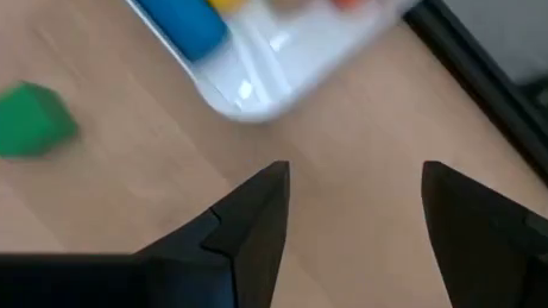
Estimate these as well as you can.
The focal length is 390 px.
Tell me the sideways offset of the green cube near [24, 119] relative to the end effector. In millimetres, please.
Around 165 mm left.
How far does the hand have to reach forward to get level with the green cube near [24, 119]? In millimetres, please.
About 90 mm, forward only.
